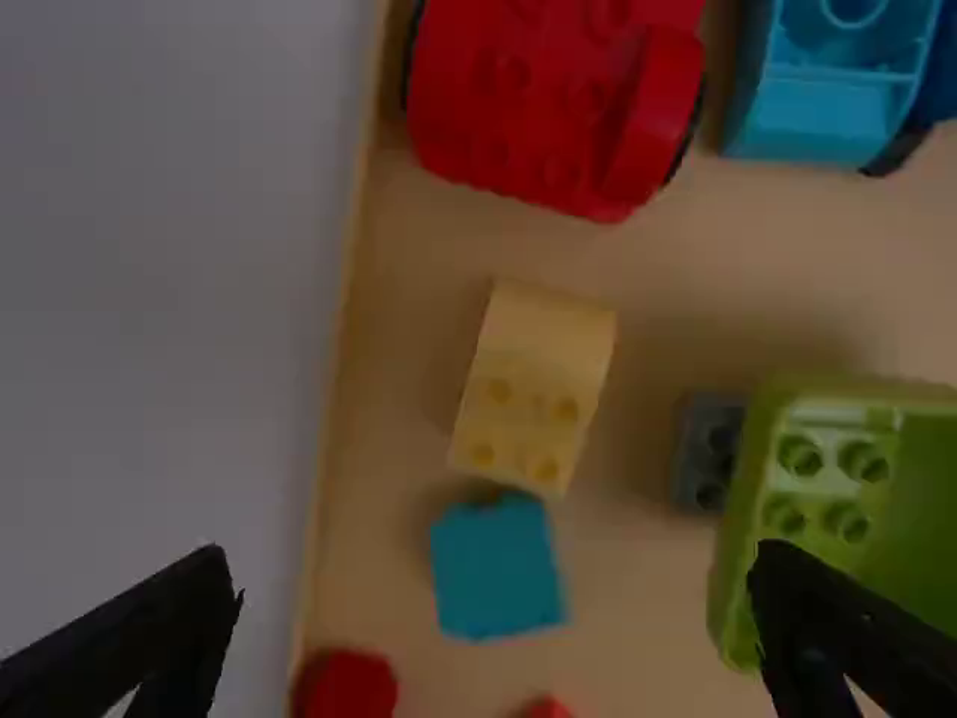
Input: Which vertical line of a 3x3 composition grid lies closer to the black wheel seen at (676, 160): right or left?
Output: right
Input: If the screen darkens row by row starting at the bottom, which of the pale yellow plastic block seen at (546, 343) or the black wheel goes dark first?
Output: the pale yellow plastic block
